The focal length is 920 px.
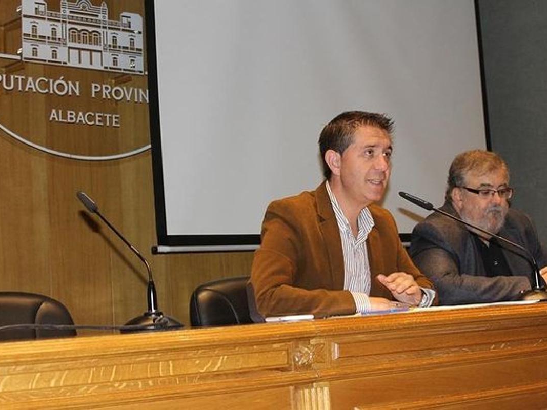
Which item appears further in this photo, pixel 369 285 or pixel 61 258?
pixel 61 258

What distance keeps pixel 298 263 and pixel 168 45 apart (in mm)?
1425

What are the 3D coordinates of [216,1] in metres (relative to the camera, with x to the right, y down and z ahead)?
(-0.25, -0.89, 4.05)

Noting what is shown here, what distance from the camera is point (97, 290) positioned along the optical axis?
386cm

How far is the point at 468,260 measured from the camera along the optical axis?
3.57 metres

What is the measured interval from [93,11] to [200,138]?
706 mm

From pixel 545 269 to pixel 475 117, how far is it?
1821 mm

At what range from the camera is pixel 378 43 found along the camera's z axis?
4.68 metres

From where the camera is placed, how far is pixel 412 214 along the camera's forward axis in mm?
4642

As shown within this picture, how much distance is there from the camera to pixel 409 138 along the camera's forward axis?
4700 millimetres

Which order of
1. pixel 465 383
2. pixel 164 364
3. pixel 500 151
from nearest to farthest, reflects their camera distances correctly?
pixel 164 364 < pixel 465 383 < pixel 500 151

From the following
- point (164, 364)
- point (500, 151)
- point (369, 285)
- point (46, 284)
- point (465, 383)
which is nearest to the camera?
point (164, 364)

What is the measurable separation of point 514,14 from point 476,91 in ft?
1.60

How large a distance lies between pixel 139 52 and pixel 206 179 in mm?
649

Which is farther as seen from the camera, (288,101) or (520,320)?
(288,101)

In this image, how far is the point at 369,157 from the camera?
10.2 feet

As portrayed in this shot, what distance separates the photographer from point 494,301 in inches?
127

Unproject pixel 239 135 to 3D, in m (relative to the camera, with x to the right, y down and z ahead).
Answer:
(-0.15, -0.31, 4.08)

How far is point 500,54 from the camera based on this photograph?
519cm

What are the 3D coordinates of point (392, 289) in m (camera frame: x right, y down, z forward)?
(0.35, 0.25, 2.73)

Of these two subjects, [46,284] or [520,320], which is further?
[46,284]

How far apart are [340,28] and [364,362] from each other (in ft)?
9.26

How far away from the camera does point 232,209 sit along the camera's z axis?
13.3ft
